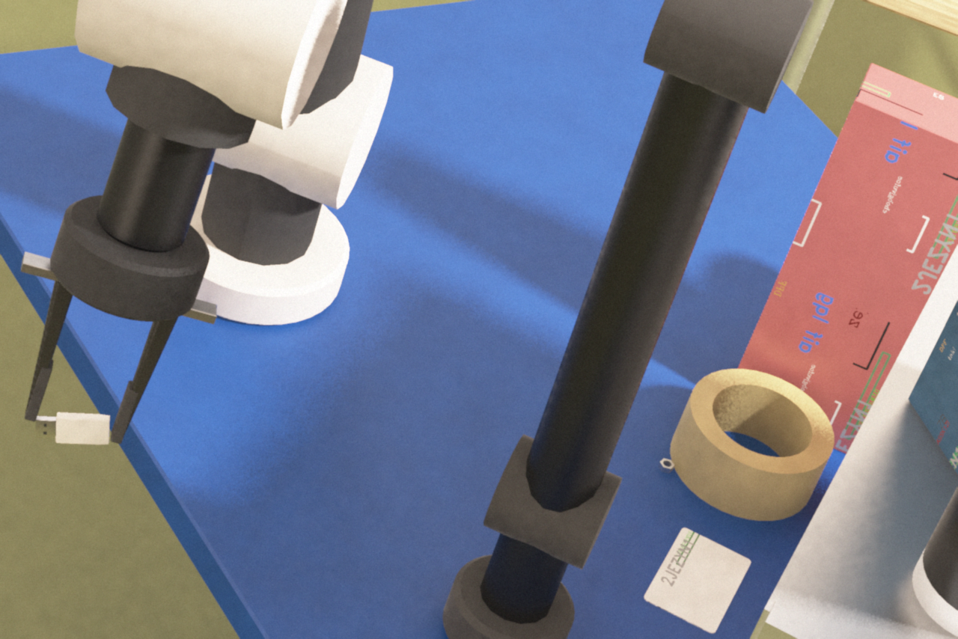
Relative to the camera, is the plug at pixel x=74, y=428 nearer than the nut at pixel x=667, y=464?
Yes.

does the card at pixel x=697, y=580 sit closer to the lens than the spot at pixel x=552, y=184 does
Yes.

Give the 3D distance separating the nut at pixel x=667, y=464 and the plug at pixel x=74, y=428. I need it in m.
0.53m.

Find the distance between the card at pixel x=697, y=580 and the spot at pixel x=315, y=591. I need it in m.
0.28m.

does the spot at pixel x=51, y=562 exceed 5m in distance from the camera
No.

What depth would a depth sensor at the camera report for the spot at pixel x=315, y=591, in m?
1.65m.

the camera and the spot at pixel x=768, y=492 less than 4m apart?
Yes.

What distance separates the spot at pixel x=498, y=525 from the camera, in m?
1.58m.

